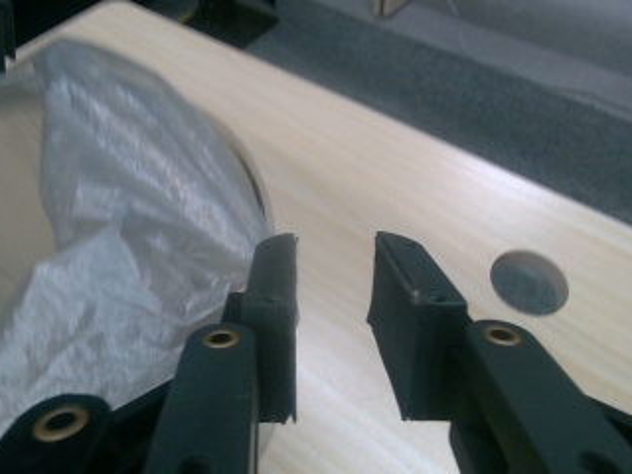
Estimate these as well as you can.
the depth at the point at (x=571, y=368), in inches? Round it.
about 10 in

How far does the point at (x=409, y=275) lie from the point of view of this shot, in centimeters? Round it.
about 9 cm

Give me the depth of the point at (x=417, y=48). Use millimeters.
about 1501 mm

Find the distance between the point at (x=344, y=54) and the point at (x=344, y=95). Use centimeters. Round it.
about 22 cm

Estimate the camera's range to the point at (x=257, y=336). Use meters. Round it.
about 0.08 m

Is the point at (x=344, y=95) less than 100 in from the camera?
yes

